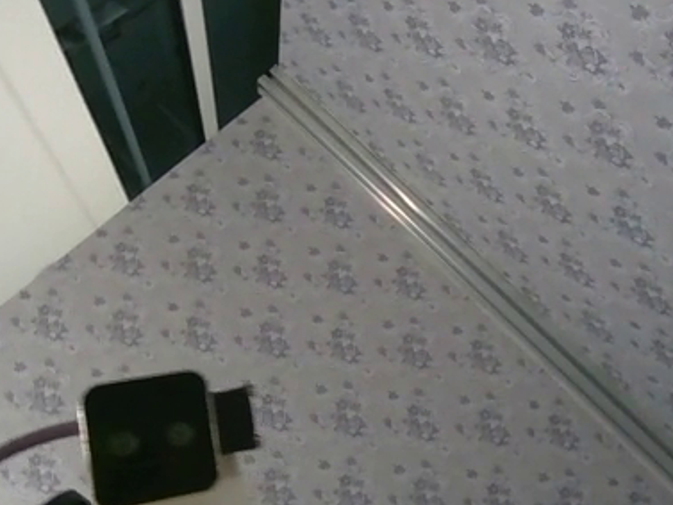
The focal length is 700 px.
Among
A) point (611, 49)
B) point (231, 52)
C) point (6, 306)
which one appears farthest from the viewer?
point (231, 52)

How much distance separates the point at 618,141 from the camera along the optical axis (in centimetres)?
57.5

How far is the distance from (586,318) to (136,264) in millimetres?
535

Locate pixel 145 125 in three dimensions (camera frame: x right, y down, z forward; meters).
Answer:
(-0.914, -0.601, 3.389)

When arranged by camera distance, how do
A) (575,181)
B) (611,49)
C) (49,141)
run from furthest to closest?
(49,141)
(575,181)
(611,49)

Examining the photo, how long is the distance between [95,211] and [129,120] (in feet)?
1.431

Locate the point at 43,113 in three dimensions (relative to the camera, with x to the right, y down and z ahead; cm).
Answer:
(-101.5, -47.9, 245.1)

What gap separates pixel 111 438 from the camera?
22.2cm

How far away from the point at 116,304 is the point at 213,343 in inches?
4.94

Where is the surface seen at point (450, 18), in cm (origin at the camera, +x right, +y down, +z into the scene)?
(10.0, -20.5, 63.1)

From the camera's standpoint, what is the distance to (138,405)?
0.744 feet

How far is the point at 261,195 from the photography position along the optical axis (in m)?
0.904

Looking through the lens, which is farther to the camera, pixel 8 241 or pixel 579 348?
pixel 8 241

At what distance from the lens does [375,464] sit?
31.32 inches

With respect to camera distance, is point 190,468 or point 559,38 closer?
point 190,468

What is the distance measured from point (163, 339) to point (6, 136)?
6.118 ft

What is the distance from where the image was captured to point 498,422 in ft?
2.715

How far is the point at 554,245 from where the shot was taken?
0.736 meters

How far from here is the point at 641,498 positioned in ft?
2.655

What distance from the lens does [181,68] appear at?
3295 millimetres

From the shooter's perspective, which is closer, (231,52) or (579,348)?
(579,348)

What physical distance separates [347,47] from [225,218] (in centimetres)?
25.9

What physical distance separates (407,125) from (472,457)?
393 mm
